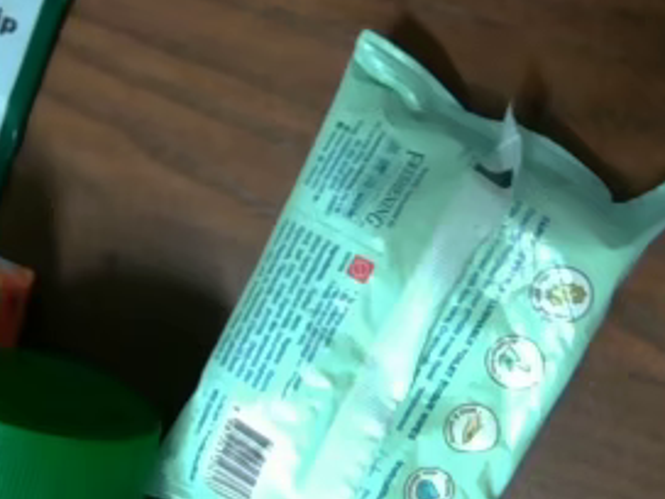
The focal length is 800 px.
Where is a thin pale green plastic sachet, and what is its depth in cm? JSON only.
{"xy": [451, 253], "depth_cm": 17.7}
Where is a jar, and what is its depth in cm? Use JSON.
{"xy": [11, 483], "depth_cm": 17.5}
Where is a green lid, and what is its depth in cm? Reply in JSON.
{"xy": [23, 436], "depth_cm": 17.4}
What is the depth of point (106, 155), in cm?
23.1
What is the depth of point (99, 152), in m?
0.232
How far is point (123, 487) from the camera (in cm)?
19.1
